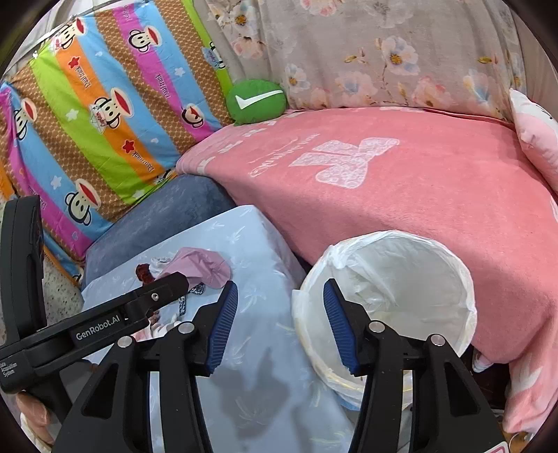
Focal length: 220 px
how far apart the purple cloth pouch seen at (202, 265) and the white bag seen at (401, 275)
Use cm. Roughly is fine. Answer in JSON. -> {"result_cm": 35}
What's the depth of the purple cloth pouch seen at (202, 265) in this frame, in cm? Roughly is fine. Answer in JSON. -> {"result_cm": 34}
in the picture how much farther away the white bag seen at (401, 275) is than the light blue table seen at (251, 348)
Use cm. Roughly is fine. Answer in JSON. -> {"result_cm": 9}
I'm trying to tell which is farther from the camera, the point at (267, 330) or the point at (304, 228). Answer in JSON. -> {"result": "point at (304, 228)"}
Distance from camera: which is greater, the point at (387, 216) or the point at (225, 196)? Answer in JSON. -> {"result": "point at (225, 196)"}
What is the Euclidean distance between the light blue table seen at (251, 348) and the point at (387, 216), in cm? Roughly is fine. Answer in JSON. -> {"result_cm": 29}
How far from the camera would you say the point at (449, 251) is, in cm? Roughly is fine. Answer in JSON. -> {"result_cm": 24}
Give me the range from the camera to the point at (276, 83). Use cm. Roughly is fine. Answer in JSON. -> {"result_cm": 107}
